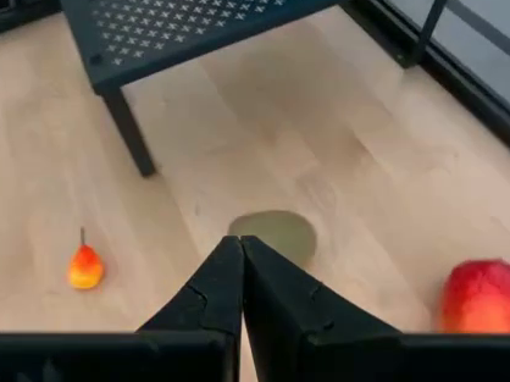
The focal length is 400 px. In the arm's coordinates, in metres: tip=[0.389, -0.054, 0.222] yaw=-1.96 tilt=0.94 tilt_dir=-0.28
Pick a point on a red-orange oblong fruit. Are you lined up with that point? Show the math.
Red-orange oblong fruit: pixel (488, 297)
Where the gripper would land if lowered vertically: (256, 368)
Gap right in the image ≈ 0.155 m
Gap up in the image ≈ 0.034 m
Image right, in the arm's axes = (cos(yaw), sin(yaw)) = (cos(-1.96), sin(-1.96)) = (-0.379, -0.925)
Image up, in the arm's axes = (-sin(yaw), cos(yaw)) = (0.925, -0.379)
Move = gap right · image right + gap up · image up = 0.155 · (-0.379, -0.925) + 0.034 · (0.925, -0.379) = (-0.027, -0.156) m
Goal = tip + move = (0.389, -0.054) + (-0.027, -0.156) = (0.362, -0.210) m
Distance to move = √((-0.027)² + (-0.156)²) = 0.158 m
Lined up (within 0.02 m)? 0.158 ≥ 0.02, so no
